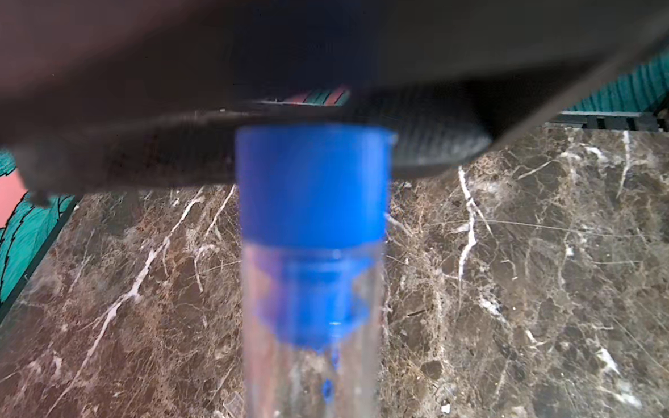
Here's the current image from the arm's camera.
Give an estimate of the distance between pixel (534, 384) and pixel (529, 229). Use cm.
Estimated: 14.6 cm.
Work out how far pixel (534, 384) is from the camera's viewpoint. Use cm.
Pixel (534, 384) sits about 31.7 cm away.
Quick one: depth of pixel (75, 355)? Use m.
About 0.360 m.
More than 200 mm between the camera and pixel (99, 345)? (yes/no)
yes
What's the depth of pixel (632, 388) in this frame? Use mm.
310 mm, roughly.
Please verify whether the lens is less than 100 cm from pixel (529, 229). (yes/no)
yes
